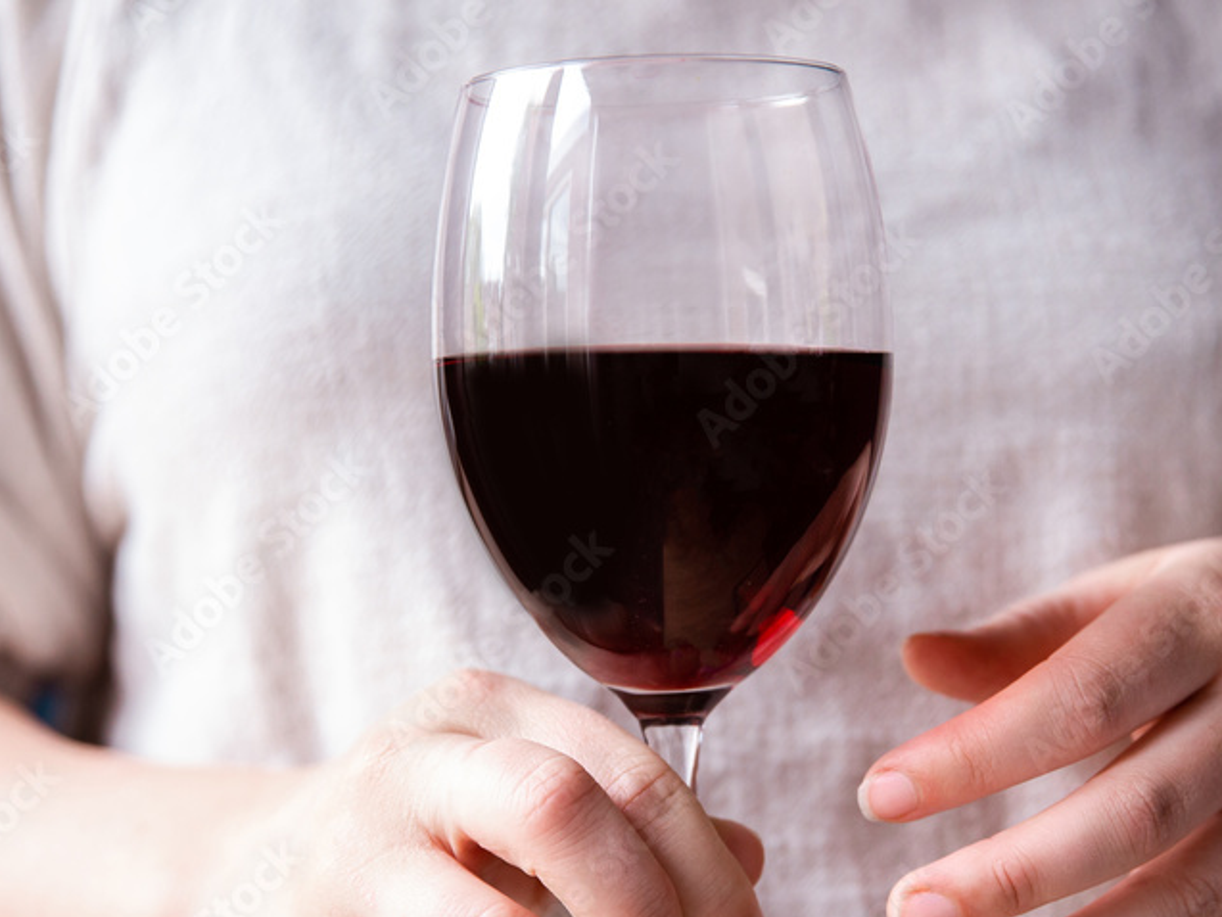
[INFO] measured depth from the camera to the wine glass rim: 38.6 centimeters
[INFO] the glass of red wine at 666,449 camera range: 38.5 centimeters
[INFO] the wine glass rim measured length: 6.4 centimeters
